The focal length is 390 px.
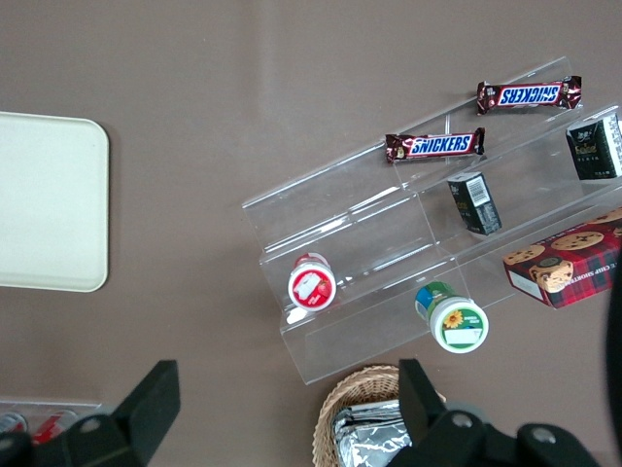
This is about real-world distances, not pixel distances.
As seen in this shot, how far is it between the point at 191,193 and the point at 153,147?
86 mm

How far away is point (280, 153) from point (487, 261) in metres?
0.325

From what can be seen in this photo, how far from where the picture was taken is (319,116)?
0.565 meters

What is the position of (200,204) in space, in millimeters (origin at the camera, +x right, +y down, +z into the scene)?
(-175, -39, 580)

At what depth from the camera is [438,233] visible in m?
0.585

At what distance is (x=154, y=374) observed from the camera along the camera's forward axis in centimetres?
12.8

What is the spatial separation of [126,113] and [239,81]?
0.170 metres

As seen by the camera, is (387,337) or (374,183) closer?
(387,337)

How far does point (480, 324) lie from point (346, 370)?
318 mm

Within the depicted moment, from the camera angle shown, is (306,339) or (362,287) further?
(362,287)

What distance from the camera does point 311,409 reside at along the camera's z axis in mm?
626

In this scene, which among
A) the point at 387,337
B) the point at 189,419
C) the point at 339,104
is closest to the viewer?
the point at 387,337

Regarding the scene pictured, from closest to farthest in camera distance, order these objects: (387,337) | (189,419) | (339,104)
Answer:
(387,337)
(339,104)
(189,419)

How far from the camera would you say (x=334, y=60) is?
554mm

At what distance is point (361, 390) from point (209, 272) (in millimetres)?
301

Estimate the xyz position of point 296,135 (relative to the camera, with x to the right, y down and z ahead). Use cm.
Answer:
(-3.0, -14.0, 56.9)

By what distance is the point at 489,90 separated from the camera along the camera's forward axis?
52.8cm

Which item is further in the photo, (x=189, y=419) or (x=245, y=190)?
(x=189, y=419)

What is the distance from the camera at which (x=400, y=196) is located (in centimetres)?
56.9

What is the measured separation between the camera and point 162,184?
0.576 metres

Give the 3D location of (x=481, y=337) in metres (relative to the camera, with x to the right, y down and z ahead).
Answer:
(0.146, 0.095, 0.344)

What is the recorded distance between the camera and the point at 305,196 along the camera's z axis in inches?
22.65

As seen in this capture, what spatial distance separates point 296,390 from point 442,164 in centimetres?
41.8
